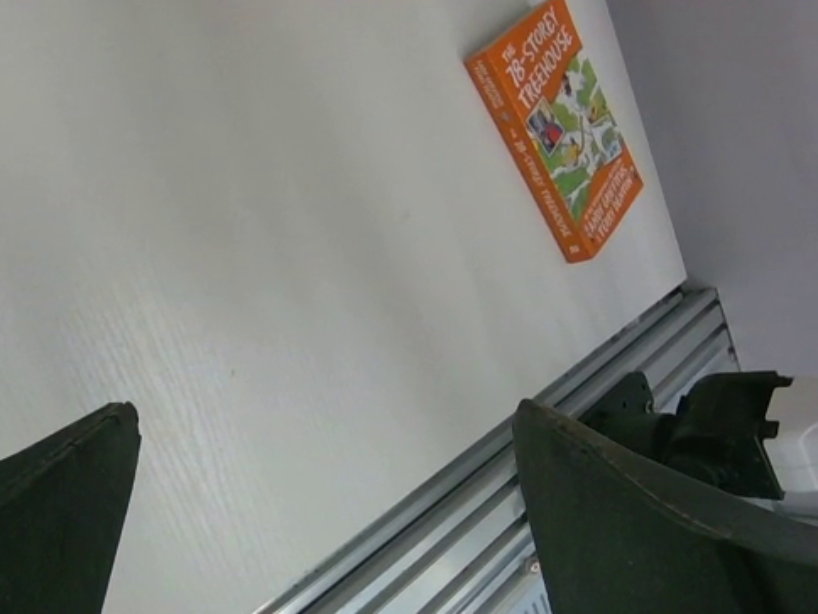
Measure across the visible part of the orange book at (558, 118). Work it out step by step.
Actual size ≈ 19.7 cm
Endpoints: (513, 28), (613, 229)
Size in pixels = sqrt((613 - 513)^2 + (229 - 28)^2) = 225 px
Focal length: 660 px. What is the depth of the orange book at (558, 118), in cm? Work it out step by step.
Depth = focal length * actual size / size in pixels = 660 * 19.7 / 225 = 57.8 cm
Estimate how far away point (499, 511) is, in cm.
49.3
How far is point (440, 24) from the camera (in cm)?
51.3
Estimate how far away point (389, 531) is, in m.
0.432
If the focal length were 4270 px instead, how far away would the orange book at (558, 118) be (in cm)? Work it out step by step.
Depth = focal length * actual size / size in pixels = 4270 * 19.7 / 225 = 373.9 cm
